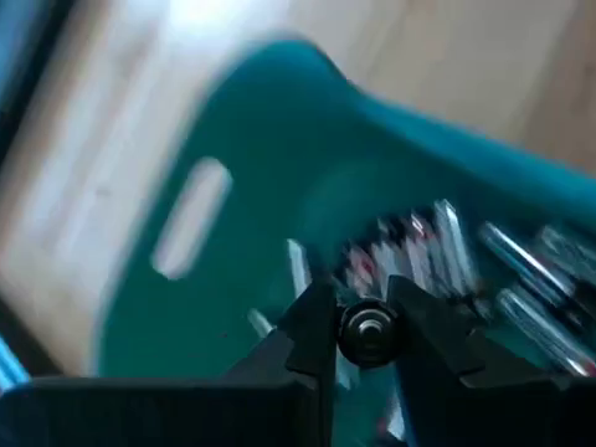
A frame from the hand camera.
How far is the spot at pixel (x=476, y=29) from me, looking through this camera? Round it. It's roughly 17 cm from the lens.
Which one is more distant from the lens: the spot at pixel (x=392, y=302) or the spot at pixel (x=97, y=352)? It's the spot at pixel (x=97, y=352).
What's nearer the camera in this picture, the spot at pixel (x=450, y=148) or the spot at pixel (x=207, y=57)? Pretty sure it's the spot at pixel (x=450, y=148).
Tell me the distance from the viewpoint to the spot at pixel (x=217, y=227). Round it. Maybe 16 cm.
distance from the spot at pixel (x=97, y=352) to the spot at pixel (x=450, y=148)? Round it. About 14 cm, straight-line.
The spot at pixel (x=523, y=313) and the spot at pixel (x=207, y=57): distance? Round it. About 22 cm, straight-line.
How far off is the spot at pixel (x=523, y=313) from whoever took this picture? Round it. About 14 cm.
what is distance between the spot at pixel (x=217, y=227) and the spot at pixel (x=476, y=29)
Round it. I get 14 cm.
